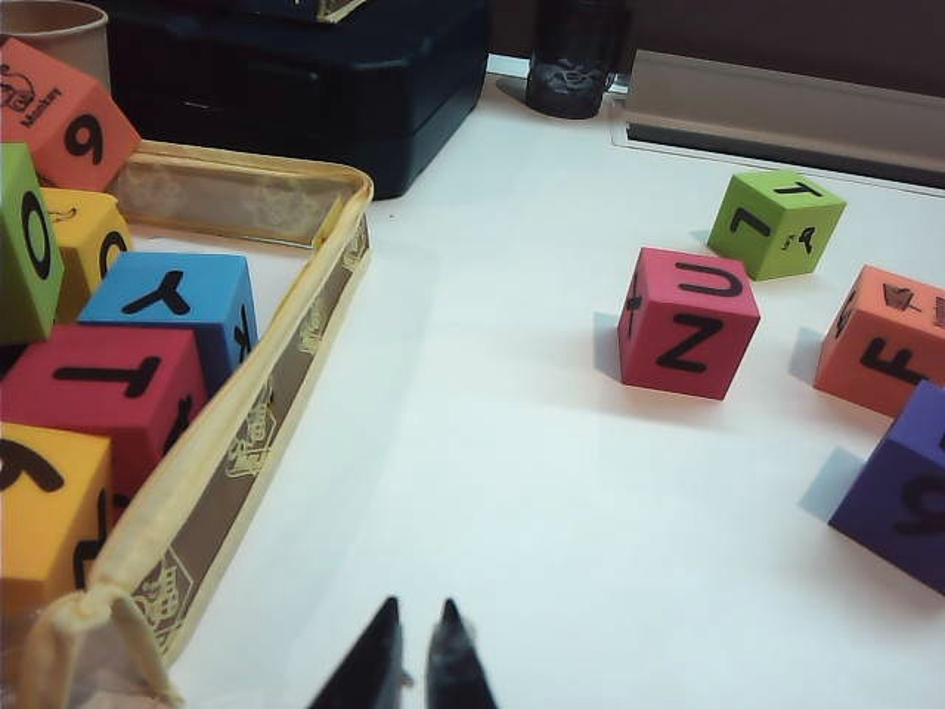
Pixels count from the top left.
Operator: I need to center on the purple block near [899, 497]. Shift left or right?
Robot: right
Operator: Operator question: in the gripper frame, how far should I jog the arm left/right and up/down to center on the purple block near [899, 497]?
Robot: right 16.1 cm, then down 8.6 cm
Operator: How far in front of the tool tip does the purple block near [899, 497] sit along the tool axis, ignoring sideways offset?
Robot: 12.9 cm
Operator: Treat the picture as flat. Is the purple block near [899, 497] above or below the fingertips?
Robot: above
